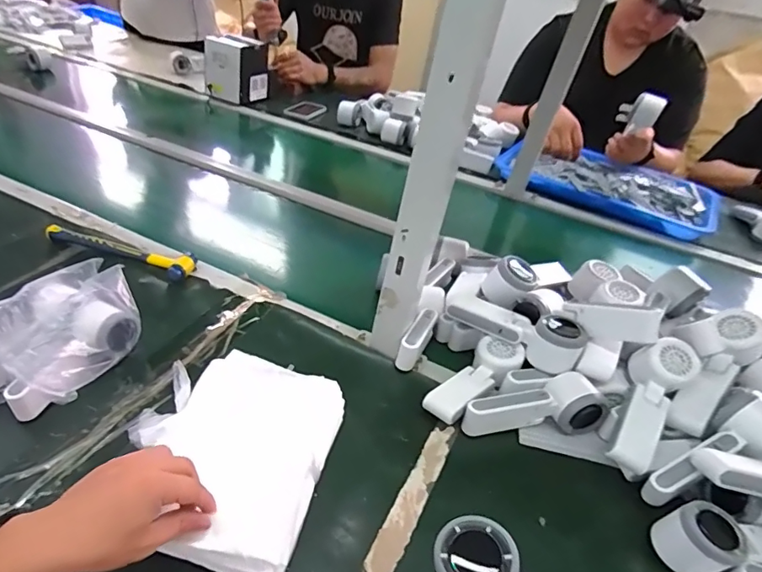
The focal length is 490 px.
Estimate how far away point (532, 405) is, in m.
0.547
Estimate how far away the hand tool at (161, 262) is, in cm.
75.6
